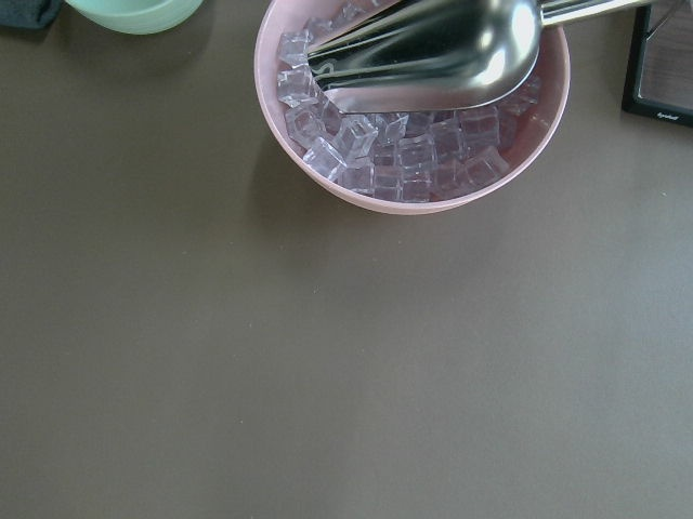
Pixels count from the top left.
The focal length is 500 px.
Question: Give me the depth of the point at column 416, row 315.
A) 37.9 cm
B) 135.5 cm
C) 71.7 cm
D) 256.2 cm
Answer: A

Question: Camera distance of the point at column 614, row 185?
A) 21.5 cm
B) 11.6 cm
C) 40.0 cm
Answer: C

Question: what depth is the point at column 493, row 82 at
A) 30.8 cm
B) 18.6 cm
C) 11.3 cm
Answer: A

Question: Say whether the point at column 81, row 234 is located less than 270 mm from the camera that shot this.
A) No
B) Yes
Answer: A

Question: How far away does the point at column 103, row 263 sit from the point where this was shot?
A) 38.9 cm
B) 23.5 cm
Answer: A

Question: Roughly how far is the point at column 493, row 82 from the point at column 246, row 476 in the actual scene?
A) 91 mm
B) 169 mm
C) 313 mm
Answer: C

